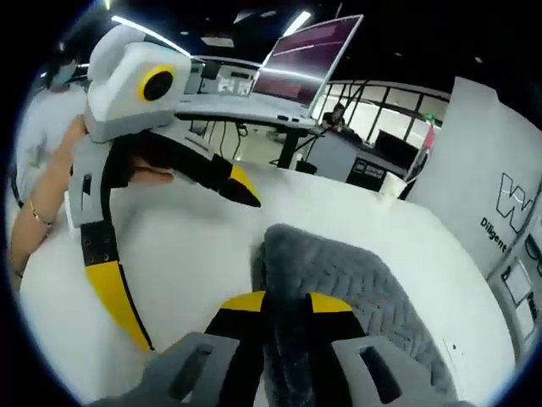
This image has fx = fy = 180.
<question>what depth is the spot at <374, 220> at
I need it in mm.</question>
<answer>353 mm.</answer>
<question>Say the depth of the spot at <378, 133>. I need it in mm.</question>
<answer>3363 mm.</answer>
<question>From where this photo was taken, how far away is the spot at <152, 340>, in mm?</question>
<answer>79 mm.</answer>
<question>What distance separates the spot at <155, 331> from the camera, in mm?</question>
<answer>86 mm.</answer>
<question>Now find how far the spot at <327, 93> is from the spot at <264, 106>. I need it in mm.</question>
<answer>6709 mm.</answer>
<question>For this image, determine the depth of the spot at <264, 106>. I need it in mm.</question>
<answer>267 mm.</answer>
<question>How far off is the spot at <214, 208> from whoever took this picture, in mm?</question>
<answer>226 mm.</answer>
